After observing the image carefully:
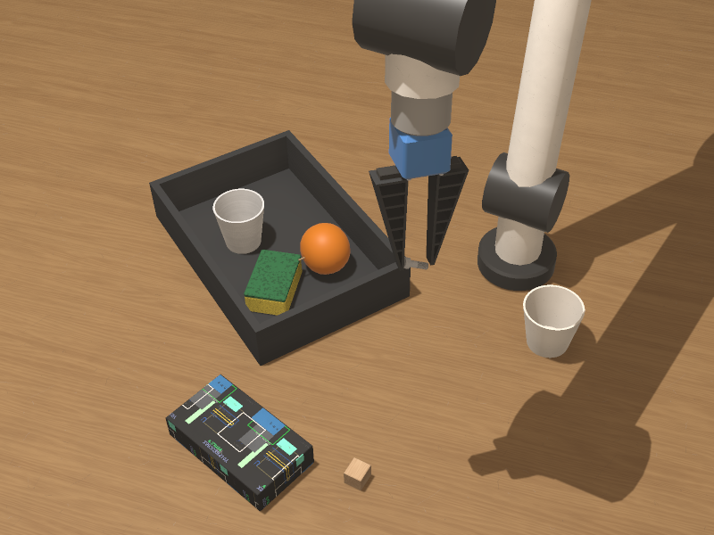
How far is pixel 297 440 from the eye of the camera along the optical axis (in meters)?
1.294

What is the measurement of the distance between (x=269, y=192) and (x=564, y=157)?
0.526 meters

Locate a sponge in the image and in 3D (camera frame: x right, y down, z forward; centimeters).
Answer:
(273, 282), at (-12.6, 2.2, 149.3)

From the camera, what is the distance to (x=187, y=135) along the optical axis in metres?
1.815

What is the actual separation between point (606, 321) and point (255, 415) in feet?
1.799

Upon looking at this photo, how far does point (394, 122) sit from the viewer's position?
0.953 metres

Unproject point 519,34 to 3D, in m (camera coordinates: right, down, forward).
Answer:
(0.336, -0.482, 2.035)

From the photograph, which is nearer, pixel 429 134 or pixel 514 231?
pixel 429 134

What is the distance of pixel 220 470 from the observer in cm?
128.2

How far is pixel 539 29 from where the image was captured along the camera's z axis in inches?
50.35

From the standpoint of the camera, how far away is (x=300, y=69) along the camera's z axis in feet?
6.422

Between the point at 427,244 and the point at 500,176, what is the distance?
0.397 meters

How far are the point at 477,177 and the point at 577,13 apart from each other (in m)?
0.499

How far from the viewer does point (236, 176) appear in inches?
66.37

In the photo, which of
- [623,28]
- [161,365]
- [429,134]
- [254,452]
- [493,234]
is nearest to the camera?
[429,134]

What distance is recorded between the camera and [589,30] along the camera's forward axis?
204.0 centimetres

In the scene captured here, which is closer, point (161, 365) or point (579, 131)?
point (161, 365)

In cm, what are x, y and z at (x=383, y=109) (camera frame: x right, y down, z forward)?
(5.0, -29.9, 186.3)
